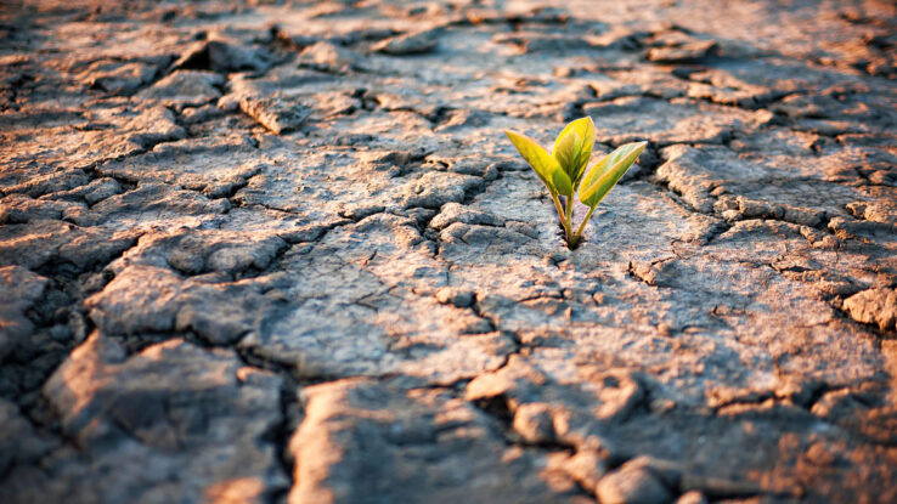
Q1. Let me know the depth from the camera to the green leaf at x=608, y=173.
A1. Maybe 0.328m.

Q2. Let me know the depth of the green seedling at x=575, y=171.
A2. Maybe 0.337m.

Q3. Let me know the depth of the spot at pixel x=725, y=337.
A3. Maybe 0.300m.

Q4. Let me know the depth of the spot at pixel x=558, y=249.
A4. Maybe 0.360m.

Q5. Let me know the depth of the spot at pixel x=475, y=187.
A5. Maybe 0.418m.

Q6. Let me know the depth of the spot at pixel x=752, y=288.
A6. Maybe 0.333m.

